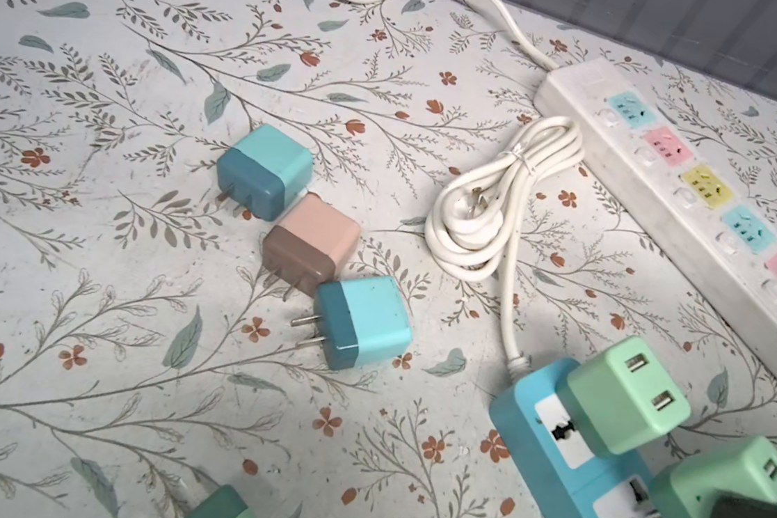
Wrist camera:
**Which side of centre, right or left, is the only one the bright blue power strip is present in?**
right

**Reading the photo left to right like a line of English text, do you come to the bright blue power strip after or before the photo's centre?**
after

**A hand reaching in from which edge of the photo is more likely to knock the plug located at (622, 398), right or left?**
right

